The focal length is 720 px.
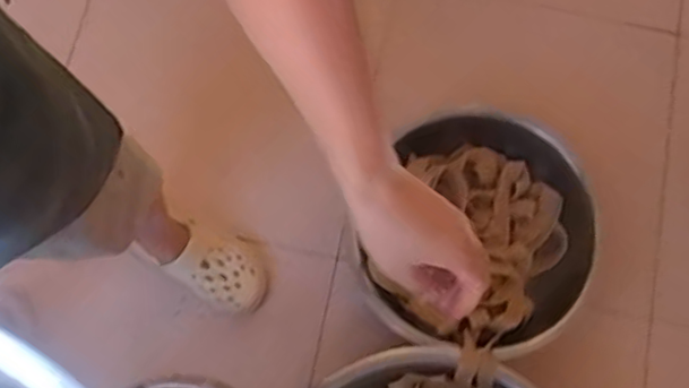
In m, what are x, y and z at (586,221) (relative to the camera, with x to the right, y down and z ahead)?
(0.404, 0.046, 1.177)

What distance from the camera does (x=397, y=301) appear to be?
1.17 m

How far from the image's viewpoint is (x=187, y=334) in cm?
131.4

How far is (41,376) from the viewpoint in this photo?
47.0 centimetres

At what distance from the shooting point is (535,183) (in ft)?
4.10

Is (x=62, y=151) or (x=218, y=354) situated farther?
(x=218, y=354)

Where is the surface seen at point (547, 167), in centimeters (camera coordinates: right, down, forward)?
(34.9, -4.5, 122.0)

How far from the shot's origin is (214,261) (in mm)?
1230

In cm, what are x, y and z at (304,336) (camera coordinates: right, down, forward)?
(-6.9, 25.2, 128.4)

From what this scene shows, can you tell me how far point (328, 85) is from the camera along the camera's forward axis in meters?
0.46

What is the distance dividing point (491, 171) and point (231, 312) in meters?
0.52

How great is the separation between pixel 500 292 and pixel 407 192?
0.75 m

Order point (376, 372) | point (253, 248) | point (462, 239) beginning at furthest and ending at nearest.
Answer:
point (253, 248)
point (376, 372)
point (462, 239)

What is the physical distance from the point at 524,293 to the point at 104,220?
0.69 meters

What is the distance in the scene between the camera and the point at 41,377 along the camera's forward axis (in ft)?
1.54

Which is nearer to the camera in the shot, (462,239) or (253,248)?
(462,239)

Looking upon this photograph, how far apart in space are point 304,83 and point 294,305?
34.68 inches

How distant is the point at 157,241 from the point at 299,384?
1.125 feet

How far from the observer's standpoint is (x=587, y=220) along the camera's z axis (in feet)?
3.86

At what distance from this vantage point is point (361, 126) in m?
0.47

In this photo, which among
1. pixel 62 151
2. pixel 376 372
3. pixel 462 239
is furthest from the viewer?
pixel 376 372

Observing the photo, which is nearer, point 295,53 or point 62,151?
point 295,53

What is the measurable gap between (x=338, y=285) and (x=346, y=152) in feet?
2.73
